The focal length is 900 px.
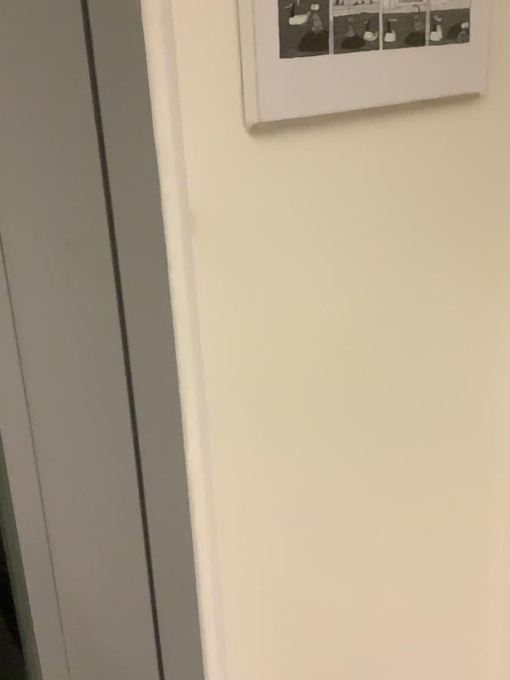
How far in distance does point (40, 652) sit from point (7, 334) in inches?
10.3

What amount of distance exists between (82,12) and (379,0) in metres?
0.22

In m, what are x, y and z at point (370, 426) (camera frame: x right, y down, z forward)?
(0.10, 0.07, 0.76)

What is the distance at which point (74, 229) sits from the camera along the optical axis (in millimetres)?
595

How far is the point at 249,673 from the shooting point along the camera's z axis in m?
0.78

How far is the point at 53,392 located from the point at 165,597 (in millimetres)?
214

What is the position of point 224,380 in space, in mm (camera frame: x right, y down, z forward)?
(-22, 30, 668)

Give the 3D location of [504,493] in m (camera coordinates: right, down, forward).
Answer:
(0.24, 0.15, 0.85)

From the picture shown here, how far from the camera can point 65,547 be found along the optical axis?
0.67m

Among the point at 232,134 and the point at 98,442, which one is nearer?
the point at 232,134

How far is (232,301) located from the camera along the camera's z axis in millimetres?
650

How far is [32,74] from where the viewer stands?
549 mm

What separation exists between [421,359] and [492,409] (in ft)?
0.36

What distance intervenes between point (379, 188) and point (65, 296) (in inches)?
10.0

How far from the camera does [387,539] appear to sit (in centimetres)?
82

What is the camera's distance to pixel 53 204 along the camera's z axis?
1.91 ft

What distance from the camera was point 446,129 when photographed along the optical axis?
0.70 m

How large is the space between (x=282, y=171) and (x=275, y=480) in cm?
25

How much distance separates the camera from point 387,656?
2.84 ft
